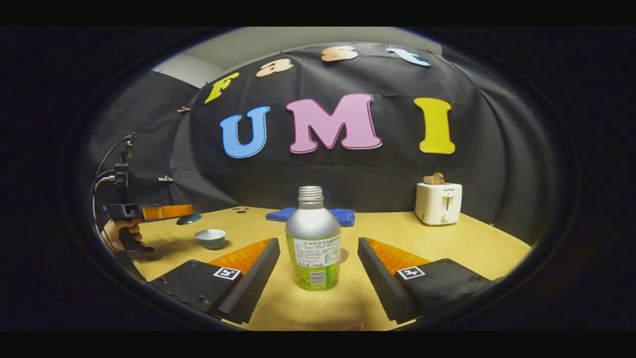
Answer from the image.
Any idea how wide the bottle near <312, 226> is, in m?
0.06 m
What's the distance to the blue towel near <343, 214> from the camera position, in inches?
21 in
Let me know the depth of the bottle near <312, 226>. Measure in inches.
6 in
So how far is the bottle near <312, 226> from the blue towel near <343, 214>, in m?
0.40 m
